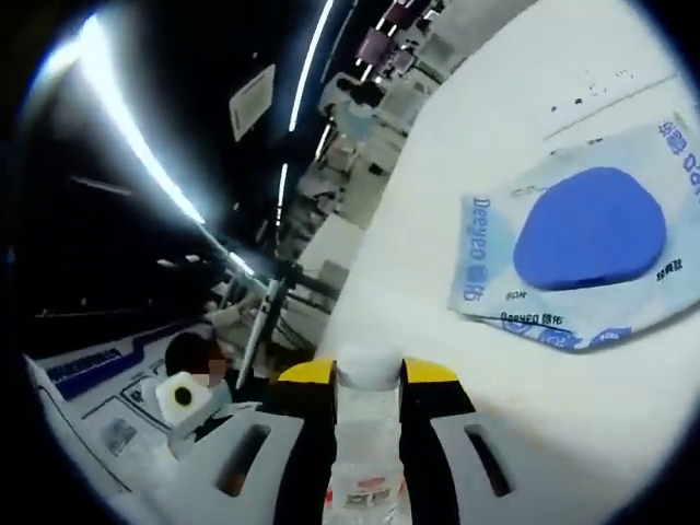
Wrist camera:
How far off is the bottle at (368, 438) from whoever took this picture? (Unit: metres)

~0.184m

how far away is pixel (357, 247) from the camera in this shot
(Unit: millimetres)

~1997mm

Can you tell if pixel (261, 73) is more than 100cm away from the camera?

yes

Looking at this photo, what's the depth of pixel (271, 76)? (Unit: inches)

~92.0in

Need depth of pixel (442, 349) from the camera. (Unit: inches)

~6.9in

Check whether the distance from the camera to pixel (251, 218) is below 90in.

no

